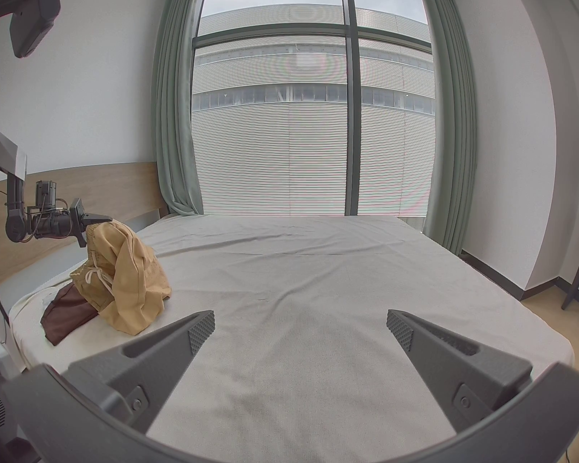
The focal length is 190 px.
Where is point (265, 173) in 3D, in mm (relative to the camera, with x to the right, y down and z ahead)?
(-206, -481, 1500)

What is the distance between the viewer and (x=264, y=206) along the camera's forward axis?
159.0cm

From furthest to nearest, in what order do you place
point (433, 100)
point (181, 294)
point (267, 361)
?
point (433, 100) > point (181, 294) > point (267, 361)

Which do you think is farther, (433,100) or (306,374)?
(433,100)

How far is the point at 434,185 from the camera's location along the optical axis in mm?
1252

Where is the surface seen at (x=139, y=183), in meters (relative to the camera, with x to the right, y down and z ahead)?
(-1.140, -0.344, 1.159)

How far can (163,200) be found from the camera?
1.422 meters

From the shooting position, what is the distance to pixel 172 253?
824 mm

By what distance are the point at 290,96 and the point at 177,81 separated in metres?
0.948

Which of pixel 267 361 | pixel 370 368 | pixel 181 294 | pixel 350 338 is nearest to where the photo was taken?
pixel 370 368

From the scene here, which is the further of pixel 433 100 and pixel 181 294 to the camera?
pixel 433 100

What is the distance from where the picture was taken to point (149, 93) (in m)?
1.129

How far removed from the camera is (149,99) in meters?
1.142

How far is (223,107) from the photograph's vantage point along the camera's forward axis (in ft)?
4.319

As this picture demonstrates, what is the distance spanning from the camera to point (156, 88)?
1117 mm

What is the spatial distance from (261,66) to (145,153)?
1.195 m

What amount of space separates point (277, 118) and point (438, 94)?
137.1cm

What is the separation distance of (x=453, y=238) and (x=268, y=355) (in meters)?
1.837

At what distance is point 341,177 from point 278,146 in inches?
22.99

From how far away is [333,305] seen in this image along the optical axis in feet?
1.668

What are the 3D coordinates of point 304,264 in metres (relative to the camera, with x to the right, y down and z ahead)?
(0.059, 0.131, 0.747)

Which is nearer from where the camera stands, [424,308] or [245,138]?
[424,308]

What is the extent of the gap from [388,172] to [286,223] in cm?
93.5
